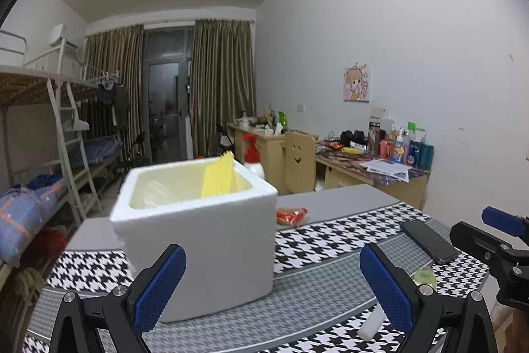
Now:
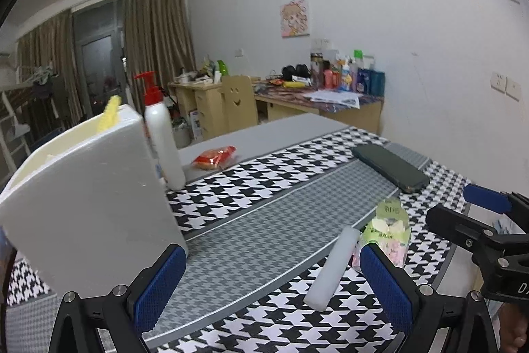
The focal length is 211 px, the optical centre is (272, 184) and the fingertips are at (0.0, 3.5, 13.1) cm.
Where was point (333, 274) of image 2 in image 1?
[378, 318]
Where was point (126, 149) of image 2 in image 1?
[262, 210]
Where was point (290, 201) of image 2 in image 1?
[351, 262]
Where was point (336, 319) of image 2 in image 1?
[377, 347]
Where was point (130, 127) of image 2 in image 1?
[271, 196]
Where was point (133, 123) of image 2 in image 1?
[273, 192]
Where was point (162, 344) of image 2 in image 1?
out of view
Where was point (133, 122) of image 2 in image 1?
[273, 192]
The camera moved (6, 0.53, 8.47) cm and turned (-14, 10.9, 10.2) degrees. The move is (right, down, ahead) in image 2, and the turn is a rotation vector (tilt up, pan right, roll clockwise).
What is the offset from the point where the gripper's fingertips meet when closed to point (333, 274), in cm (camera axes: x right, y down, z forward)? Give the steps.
Same point in image 1: (378, 318)
Lens distortion: too large to triangulate
Estimated depth ≈ 18.5 cm
Right of the camera ≈ 5.9 cm
Down from the camera ≈ 8.8 cm
From the fingertips = (right, down, depth) - fingertips = (5.9, 8.8, 18.5) - (0.0, 3.5, 13.1) = (5.9, 5.3, 5.4) cm
Is that point where the fingertips would close? no
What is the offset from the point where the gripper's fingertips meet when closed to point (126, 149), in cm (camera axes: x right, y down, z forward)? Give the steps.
Same point in image 1: (262, 210)
Lens distortion: too large to triangulate
Estimated depth ≈ 12.9 cm
Right of the camera ≈ -11.0 cm
Down from the camera ≈ -2.6 cm
From the fingertips = (right, down, depth) - fingertips = (-11.0, -2.6, 12.9) - (0.0, 3.5, 13.1) = (-11.0, -6.1, -0.2) cm
Is that point where the fingertips would close? no
